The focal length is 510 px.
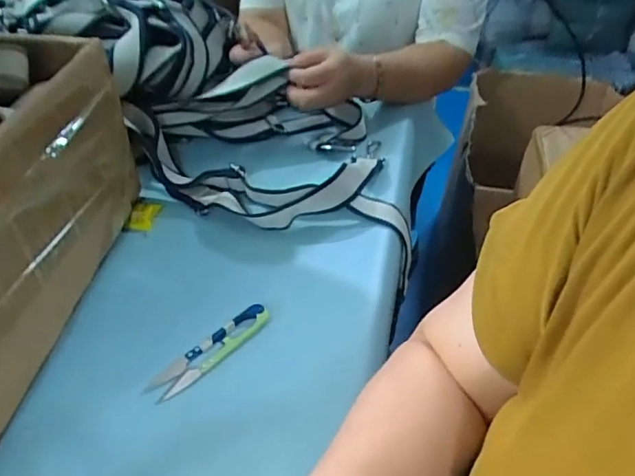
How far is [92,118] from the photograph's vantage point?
444 mm

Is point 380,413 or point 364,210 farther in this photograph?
point 364,210

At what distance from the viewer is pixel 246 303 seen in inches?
18.86

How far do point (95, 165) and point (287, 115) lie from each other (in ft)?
1.030

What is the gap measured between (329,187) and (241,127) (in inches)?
8.15

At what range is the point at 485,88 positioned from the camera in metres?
1.444

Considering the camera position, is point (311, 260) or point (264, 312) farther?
point (311, 260)

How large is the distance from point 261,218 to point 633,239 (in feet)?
1.233

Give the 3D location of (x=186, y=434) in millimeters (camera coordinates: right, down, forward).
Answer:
(-100, 149, 389)

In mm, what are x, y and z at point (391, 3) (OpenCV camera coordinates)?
(141, -449, 979)

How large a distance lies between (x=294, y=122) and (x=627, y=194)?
545mm

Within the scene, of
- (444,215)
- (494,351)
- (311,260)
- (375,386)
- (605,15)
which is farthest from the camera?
(605,15)

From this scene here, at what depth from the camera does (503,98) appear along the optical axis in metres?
1.456

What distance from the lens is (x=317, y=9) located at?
4.655 feet

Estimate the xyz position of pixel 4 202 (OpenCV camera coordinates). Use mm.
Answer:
(-211, -24, 345)

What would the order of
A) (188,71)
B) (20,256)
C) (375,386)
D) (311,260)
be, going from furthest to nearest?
1. (188,71)
2. (311,260)
3. (20,256)
4. (375,386)

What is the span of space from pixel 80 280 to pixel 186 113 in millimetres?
245

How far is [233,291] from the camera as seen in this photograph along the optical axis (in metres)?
0.501

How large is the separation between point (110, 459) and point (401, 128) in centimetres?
56.8

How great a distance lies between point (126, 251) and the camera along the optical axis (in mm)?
528

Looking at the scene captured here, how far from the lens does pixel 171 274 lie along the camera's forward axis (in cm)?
52.3

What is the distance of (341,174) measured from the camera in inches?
22.96

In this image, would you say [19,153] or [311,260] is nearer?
[19,153]
